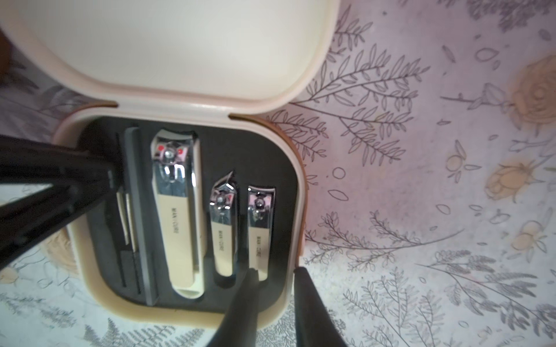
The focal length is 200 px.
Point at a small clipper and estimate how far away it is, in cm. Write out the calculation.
Location: (261, 195)
Edge pixels: (248, 233), (271, 233)
Span in the image = 271 − 248 = 23 px
Physical span ≈ 1.1 cm
Distance from the camera = focal length × physical span / span in the image = 200 × 1.1 / 23 = 9.6 cm
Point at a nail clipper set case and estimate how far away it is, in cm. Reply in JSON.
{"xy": [201, 217], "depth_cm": 9.3}
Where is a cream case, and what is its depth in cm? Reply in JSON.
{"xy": [217, 39], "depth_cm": 6.4}
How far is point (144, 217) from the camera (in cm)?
9.3
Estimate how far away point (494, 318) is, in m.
0.125
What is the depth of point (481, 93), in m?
0.086
